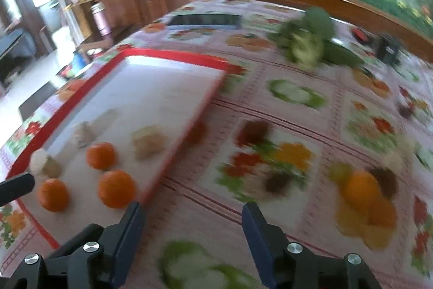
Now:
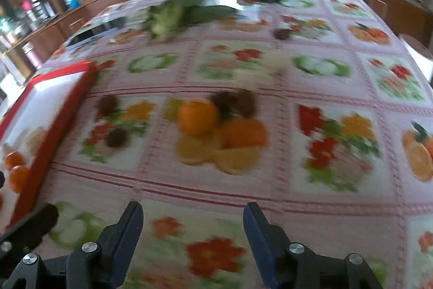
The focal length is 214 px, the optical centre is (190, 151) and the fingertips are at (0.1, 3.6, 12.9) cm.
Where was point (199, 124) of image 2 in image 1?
[367, 199]
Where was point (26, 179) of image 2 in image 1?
[140, 195]
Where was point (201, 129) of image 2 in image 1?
[365, 204]
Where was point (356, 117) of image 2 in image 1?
out of view
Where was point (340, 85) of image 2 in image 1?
out of view
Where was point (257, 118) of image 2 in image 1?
[393, 201]
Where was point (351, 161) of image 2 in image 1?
[432, 254]
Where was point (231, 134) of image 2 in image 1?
[376, 212]
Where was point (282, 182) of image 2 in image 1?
[398, 264]
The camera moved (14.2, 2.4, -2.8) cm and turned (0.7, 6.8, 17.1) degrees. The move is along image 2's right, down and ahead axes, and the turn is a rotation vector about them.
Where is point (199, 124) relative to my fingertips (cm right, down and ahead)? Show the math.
In image 1: (367, 199)
Lens distortion: too large to triangulate
Estimated depth ≈ 18.7 cm
Right of the camera = (x − centre x) × depth / focal length = (199 − 190) × 18.7 / 214 = 0.8 cm
Down from the camera = (y − centre y) × depth / focal length = (124 − 151) × 18.7 / 214 = -2.4 cm
Offset = (right, down, depth) − fingertips = (0.8, -2.4, 18.7) − (0.1, 3.6, 12.9) = (0.7, -6.0, 5.8) cm
Between the fingers? no
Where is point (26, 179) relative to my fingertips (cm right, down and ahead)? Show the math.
In image 1: (140, 195)
Lens distortion: too large to triangulate
Estimated depth ≈ 19.1 cm
Right of the camera ≈ -18.8 cm
Down from the camera ≈ 3.3 cm
Offset = (right, down, depth) − fingertips = (-18.8, 3.3, 19.1) − (0.1, 3.6, 12.9) = (-18.9, -0.3, 6.2) cm
Between the fingers? no
